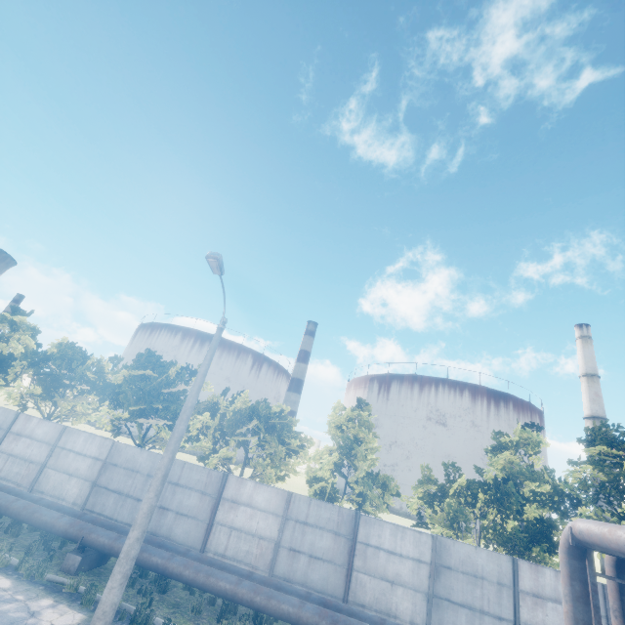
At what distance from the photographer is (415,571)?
1152 centimetres

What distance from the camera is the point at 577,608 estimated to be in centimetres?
726

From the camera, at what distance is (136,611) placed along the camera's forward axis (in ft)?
28.1

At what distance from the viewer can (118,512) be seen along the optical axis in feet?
44.0

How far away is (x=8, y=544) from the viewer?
10.9 m

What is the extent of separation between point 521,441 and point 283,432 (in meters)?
15.2

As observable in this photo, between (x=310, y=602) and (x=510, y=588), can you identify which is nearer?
(x=310, y=602)

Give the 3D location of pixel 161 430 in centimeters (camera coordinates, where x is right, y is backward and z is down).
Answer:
(-825, -1709, 644)

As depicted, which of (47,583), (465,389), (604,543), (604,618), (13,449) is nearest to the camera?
(604,543)

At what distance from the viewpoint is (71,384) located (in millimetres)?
20094

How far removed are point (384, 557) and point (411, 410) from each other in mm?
67133

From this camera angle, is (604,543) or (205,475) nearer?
(604,543)

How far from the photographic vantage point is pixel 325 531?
12461mm

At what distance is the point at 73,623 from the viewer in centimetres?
793

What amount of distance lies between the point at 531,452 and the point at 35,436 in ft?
92.2

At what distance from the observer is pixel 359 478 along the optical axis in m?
16.3

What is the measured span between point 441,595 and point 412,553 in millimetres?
1540

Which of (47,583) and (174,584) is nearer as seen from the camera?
(47,583)

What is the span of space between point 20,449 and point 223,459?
9.57 meters

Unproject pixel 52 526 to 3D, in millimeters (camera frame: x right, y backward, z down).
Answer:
(-8933, -10727, 7358)

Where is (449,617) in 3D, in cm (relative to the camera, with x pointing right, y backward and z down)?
(482, -1098, 1073)

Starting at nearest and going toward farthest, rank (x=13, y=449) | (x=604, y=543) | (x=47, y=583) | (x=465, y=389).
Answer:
(x=604, y=543), (x=47, y=583), (x=13, y=449), (x=465, y=389)

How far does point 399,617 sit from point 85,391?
71.0 ft
